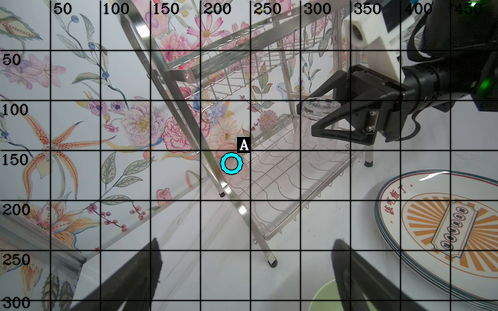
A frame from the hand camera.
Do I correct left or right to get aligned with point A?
Left.
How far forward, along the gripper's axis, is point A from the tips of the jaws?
About 30.2 centimetres.
